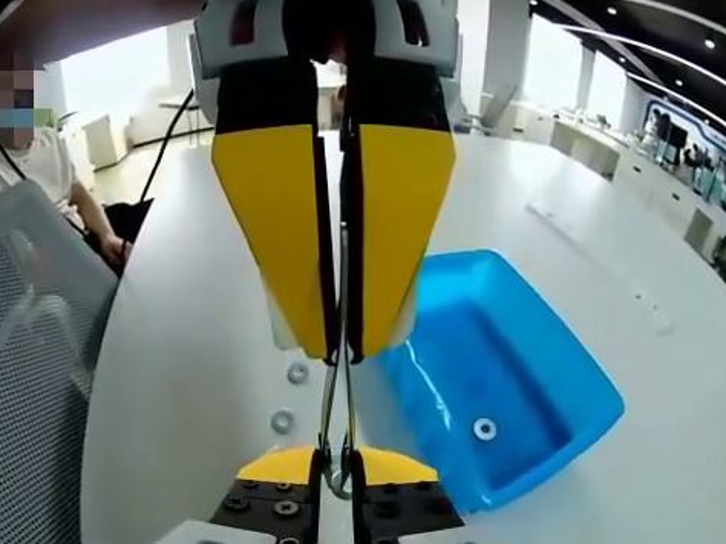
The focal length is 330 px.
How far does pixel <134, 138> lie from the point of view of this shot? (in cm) 338.6
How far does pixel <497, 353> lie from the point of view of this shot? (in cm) 23.3
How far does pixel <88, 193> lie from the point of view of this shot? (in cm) 71.8
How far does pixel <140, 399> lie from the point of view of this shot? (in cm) 17.5
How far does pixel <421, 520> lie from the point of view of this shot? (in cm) 5.8
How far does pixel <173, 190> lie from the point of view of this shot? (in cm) 45.6
